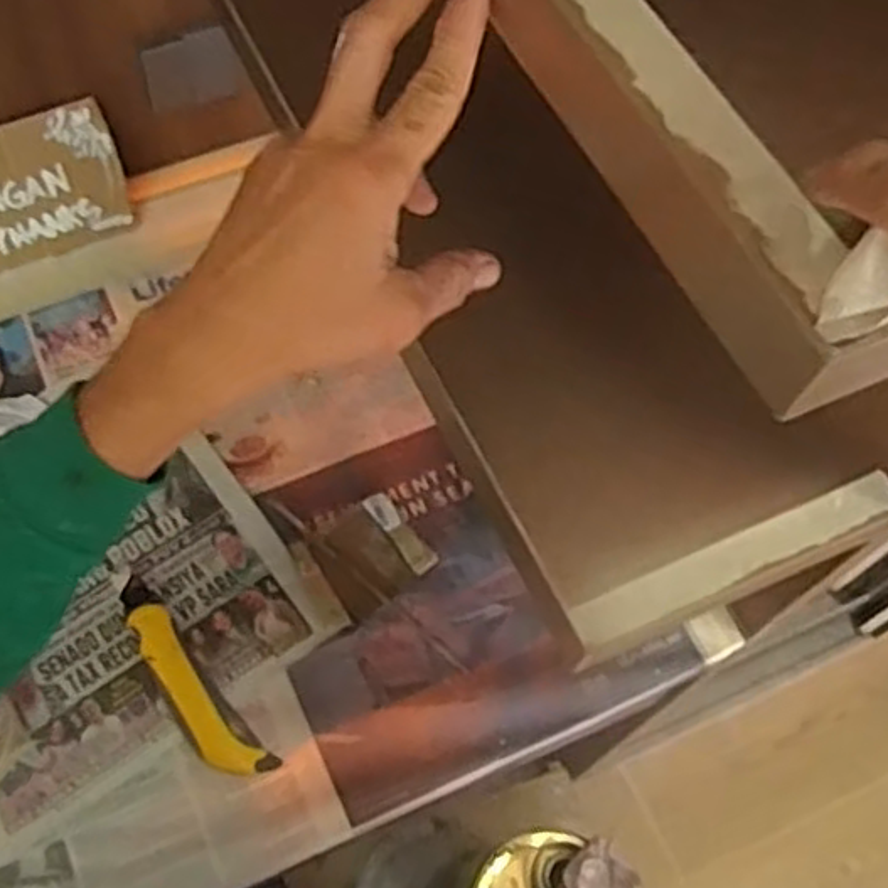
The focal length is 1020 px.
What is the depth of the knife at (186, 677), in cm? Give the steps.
Edges: (122, 586), (263, 773)
True size across the view: about 17.0 cm
Apparent size = sqrt((263 - 122)^2 + (773 - 586)^2) = 234 px
Depth = focal length * true size / apparent size = 1020 * 17.0 / 234 = 74.1 cm
